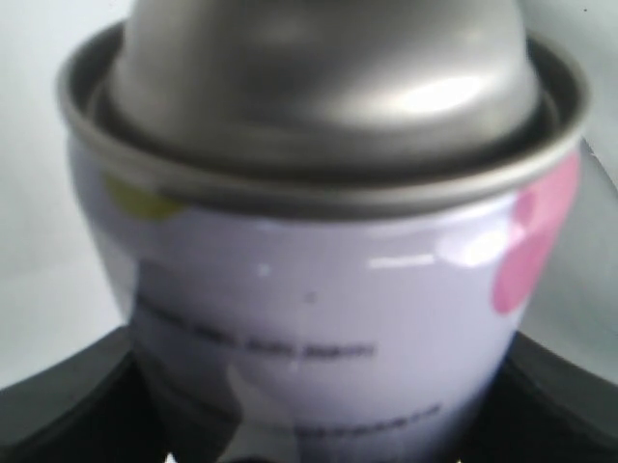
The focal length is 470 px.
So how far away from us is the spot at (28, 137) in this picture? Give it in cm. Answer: Estimated at 19 centimetres.
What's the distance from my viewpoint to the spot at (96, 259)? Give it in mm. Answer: Roughly 211 millimetres from the viewpoint.
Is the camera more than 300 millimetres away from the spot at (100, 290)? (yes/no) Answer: no
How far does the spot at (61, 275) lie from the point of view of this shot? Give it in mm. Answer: The depth is 200 millimetres.
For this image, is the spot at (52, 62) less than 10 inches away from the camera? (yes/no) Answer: yes
